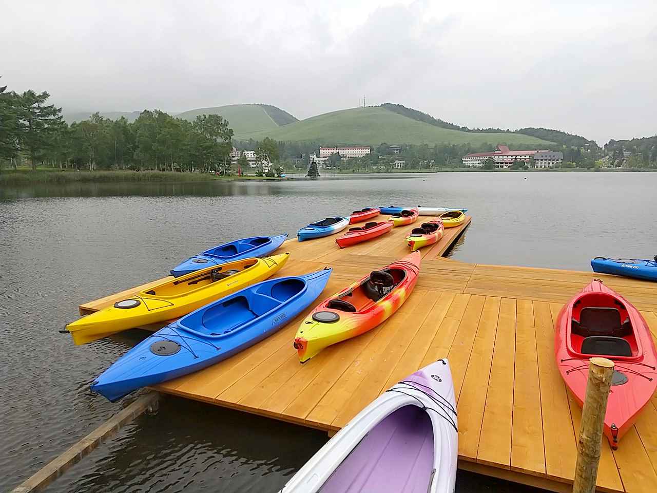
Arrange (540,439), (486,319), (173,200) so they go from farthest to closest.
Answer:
(173,200), (486,319), (540,439)

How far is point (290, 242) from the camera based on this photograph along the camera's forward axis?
45.0 feet

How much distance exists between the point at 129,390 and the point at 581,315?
593 cm

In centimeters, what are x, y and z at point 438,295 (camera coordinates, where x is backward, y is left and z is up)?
(-781, -209, -94)

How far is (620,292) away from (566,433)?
535 centimetres

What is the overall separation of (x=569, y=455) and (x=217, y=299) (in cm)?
569

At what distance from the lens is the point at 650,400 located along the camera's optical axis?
4.41 meters

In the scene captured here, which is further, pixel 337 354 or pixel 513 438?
pixel 337 354

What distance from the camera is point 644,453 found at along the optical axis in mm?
3590

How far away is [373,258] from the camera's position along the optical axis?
1076 cm

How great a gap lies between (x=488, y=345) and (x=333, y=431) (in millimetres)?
2742

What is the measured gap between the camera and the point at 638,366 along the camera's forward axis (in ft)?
14.1

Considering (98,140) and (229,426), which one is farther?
(98,140)

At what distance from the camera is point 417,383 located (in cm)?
423

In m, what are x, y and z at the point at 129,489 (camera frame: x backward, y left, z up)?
(-4.10, 2.00, -2.43)

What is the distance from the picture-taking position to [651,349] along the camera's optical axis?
4688 mm

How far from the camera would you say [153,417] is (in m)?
5.05

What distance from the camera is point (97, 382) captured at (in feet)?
15.1

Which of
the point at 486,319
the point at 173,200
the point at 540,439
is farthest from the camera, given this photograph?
the point at 173,200

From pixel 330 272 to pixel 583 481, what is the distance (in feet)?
19.3

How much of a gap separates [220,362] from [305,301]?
6.68 ft

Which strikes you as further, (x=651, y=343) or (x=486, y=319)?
(x=486, y=319)

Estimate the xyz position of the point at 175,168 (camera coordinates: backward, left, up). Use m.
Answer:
(-72.00, 26.89, 13.69)
